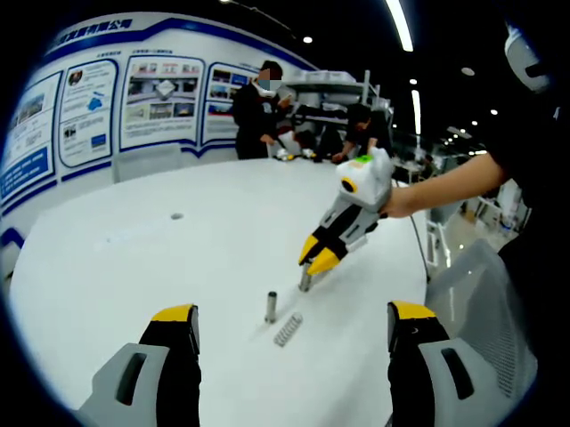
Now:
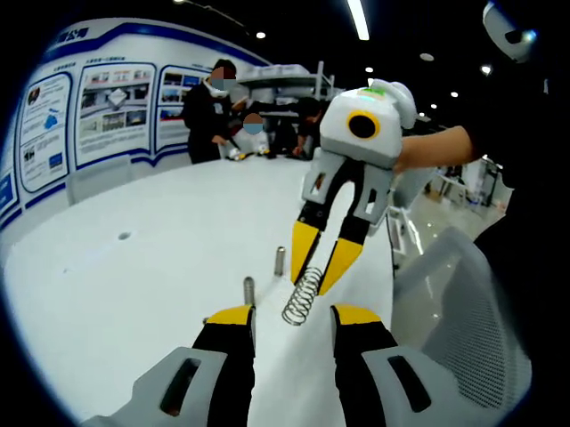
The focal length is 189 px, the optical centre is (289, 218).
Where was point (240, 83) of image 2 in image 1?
[287, 85]
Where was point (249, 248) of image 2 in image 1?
[299, 242]
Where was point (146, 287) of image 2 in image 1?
[198, 265]
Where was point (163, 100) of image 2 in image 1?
[211, 95]
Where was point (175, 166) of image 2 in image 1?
[221, 160]
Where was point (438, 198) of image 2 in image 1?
[473, 219]
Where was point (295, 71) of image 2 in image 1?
[341, 78]
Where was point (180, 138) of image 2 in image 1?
[228, 133]
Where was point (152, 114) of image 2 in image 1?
[200, 107]
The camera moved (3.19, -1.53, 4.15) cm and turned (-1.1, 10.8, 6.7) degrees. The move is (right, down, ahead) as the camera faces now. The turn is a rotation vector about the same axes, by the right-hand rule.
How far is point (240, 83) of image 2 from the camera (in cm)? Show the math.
Same point in image 1: (287, 85)
Lens distortion: too large to triangulate
Depth ≈ 231.2 cm
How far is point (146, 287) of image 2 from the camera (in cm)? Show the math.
Same point in image 1: (198, 265)
Lens distortion: too large to triangulate
Depth ≈ 24.1 cm
